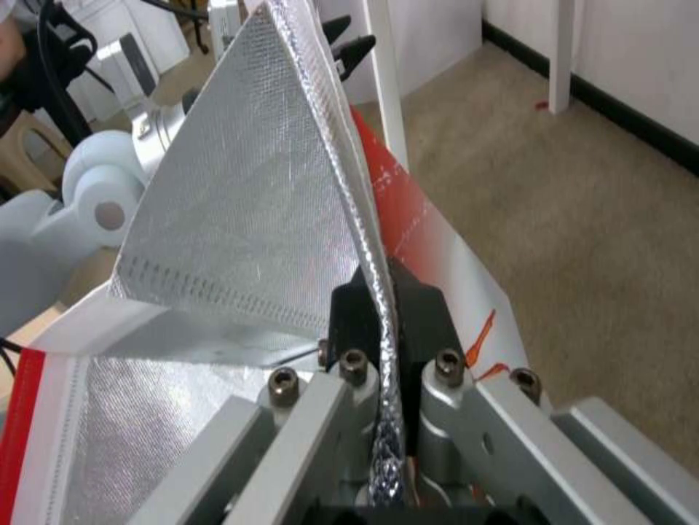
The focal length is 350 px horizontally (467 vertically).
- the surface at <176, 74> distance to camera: 260 centimetres
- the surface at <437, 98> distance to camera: 131 centimetres
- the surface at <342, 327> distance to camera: 11 centimetres
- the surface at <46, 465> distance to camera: 18 centimetres
